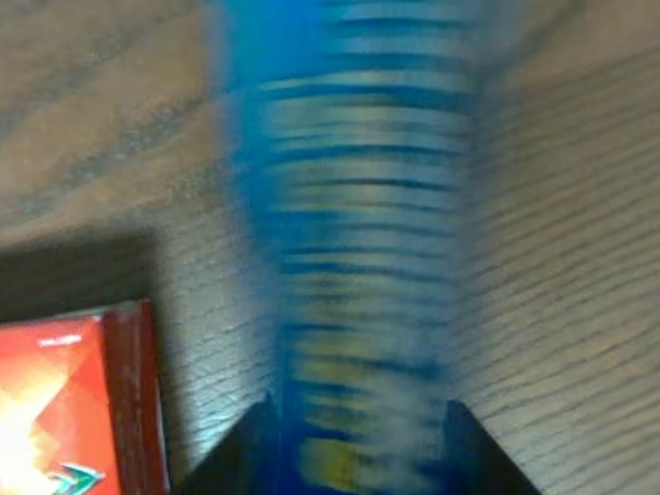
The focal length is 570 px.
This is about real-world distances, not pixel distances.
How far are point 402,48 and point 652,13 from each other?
73mm

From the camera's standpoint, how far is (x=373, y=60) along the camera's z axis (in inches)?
6.01

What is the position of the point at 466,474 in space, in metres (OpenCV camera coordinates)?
(0.017, 0.029, 0.072)

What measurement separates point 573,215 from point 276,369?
0.095 metres

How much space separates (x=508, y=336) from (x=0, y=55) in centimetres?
16.2

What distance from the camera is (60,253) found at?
0.532ft

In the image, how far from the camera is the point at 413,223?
15.4 centimetres

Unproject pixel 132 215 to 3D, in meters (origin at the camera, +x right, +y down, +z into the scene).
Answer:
(-0.055, -0.009, 0.161)

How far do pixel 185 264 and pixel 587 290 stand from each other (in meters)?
0.115

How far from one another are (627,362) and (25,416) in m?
0.157

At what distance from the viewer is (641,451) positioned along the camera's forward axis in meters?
0.162

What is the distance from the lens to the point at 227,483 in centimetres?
6.7

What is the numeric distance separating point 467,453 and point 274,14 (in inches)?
4.83

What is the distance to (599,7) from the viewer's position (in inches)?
6.16

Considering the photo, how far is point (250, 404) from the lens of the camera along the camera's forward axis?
0.163 m

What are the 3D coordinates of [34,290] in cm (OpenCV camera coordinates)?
(-8.3, 1.2, 16.3)

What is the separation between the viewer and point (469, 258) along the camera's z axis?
0.526 ft

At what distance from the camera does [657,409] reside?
0.530 feet
